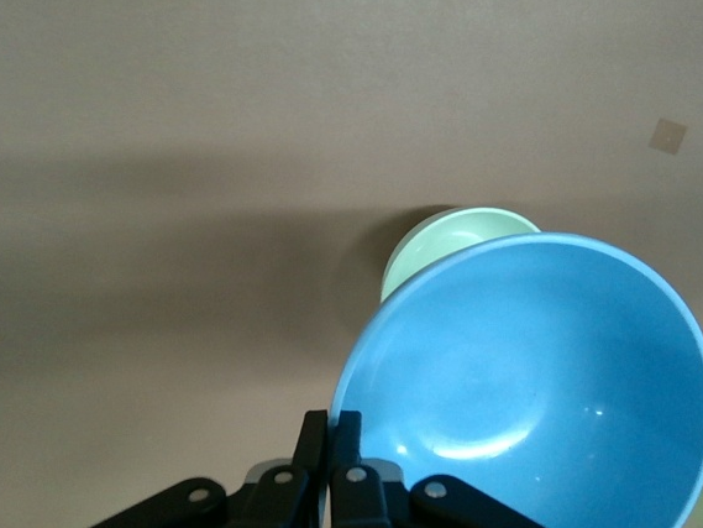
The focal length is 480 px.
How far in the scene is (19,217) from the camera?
1.058 ft

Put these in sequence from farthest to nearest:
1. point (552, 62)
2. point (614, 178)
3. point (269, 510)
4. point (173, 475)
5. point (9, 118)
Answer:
point (173, 475)
point (614, 178)
point (552, 62)
point (9, 118)
point (269, 510)

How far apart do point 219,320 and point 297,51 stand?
0.670ft

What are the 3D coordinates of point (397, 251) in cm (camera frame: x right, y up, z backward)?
(3.2, 0.9, -33.5)

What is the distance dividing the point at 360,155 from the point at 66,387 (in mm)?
285

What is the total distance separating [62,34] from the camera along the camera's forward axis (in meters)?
0.290

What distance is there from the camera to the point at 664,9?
1.131 feet

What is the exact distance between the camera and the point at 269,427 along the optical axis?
0.414m

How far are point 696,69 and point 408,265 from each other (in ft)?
0.914

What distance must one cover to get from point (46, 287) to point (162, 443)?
157mm

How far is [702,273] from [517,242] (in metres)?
0.393

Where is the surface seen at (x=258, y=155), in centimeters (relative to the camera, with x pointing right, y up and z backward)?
(-6.4, 7.6, -33.4)

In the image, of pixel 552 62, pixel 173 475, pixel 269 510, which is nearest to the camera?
pixel 269 510

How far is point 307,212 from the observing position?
354mm

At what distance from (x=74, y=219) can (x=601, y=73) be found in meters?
0.396

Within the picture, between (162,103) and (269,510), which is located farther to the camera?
(162,103)

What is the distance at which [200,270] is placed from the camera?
0.356m

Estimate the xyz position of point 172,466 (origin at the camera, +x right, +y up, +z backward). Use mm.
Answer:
(-152, -172, -411)

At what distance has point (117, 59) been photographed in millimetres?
300

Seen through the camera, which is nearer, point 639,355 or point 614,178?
point 639,355

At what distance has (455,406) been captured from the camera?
0.632ft

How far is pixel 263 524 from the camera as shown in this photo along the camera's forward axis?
0.093 m

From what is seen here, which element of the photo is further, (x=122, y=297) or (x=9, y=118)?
(x=122, y=297)
